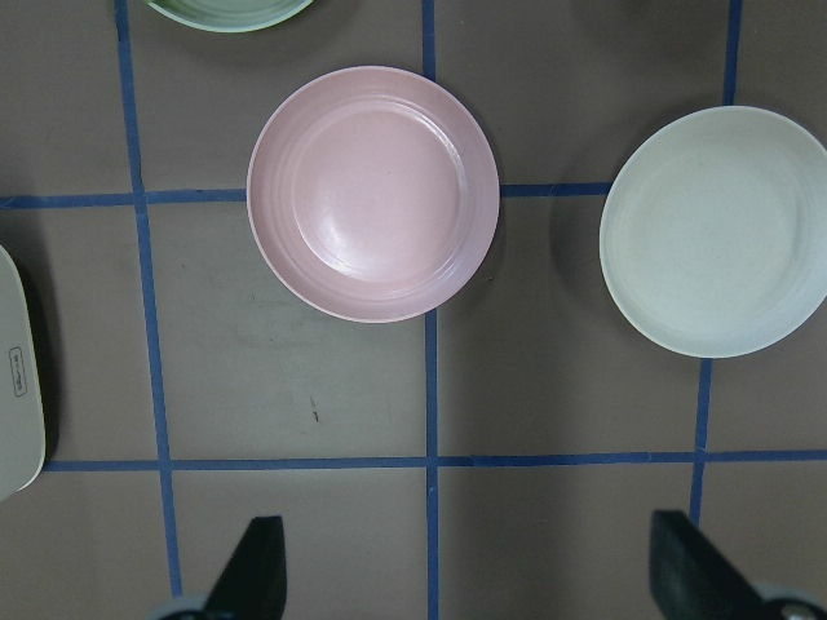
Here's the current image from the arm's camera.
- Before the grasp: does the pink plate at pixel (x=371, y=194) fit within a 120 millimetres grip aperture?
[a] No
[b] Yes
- a
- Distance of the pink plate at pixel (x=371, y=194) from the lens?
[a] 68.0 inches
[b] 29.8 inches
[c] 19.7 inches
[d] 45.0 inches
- c
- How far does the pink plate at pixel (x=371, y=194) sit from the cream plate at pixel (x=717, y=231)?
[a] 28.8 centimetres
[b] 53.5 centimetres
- a
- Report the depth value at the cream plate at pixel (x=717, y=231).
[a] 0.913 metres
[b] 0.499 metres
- b
